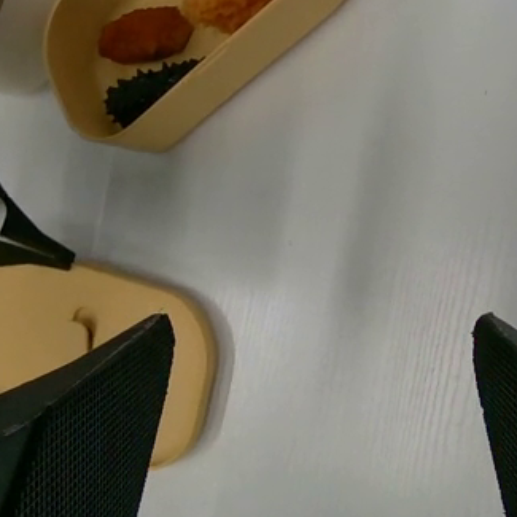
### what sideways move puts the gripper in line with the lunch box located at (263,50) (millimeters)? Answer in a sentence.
The lateral shift required before the jaws line up with the lunch box located at (263,50) is 31 millimeters to the left.

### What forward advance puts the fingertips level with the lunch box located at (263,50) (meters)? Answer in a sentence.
For the fingertips to be even with the lunch box located at (263,50), the arm must advance 0.198 meters.

